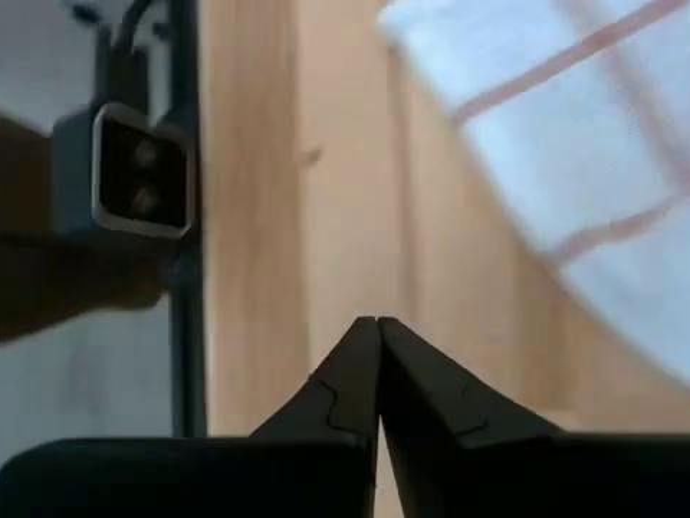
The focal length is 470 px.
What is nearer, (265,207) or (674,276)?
(674,276)

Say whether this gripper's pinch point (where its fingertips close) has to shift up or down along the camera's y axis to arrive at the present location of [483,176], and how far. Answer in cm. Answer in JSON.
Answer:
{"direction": "up", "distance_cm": 4.7}

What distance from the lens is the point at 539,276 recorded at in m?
0.146

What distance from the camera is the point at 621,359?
0.134 meters

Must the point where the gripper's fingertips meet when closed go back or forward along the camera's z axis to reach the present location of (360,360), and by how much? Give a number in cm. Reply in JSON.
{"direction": "back", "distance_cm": 3.0}

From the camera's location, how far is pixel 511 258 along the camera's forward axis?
15.0 centimetres

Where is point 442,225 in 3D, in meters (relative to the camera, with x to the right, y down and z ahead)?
(0.033, -0.012, 0.160)

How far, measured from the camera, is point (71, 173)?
16.8 cm

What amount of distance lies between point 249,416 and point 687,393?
0.488ft

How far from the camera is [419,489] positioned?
0.072 meters

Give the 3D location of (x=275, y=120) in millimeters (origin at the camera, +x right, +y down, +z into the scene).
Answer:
(-29, -58, 194)

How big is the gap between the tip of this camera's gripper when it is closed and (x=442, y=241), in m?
0.062

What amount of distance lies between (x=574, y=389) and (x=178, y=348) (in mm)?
157

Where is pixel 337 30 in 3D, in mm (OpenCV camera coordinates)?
(-3, -91, 185)

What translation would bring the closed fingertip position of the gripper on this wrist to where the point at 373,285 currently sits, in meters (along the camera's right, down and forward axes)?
(0.001, -0.009, 0.060)

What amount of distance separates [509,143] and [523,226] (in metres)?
0.028

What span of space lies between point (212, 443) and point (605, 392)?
0.446 feet

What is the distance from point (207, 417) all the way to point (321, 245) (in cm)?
9.0

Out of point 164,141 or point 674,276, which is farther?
point 164,141

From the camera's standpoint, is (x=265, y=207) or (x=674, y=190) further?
(x=265, y=207)

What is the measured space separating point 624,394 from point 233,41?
0.204 m

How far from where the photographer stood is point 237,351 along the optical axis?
0.193m

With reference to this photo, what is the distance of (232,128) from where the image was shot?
20.4 centimetres

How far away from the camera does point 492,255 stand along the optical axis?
152mm

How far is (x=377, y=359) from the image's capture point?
8.0 centimetres
